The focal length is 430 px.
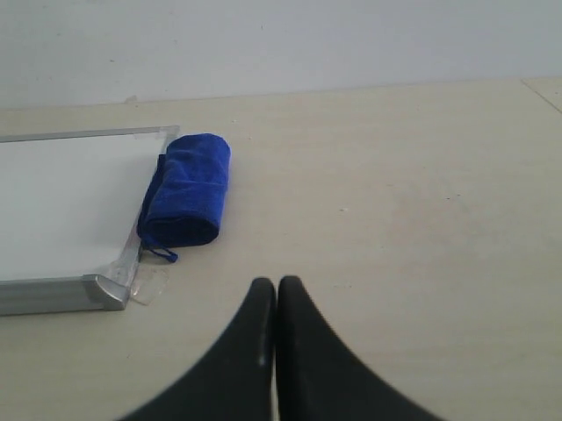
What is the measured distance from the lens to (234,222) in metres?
0.420

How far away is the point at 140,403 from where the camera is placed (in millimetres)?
278

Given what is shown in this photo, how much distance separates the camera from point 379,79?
0.658 m

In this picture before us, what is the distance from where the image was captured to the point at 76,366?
304 millimetres

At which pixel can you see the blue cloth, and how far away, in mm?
(186, 189), 404 mm

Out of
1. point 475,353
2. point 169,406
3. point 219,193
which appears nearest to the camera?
point 169,406

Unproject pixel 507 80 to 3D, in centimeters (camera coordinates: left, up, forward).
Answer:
(-33.9, 16.8, 65.2)

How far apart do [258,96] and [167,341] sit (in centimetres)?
43.9

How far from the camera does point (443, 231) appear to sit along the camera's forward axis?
0.389 m

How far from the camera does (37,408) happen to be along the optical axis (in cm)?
28.0

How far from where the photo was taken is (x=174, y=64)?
2.101ft

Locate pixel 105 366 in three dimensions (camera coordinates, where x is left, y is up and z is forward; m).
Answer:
(0.120, -0.120, 0.302)

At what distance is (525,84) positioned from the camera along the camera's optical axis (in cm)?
63.7

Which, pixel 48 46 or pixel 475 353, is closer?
pixel 475 353

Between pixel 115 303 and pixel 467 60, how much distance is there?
0.577 m

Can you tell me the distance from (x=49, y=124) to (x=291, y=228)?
42.7 centimetres

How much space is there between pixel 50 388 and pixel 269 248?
7.47 inches

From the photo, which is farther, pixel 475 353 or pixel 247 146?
pixel 247 146
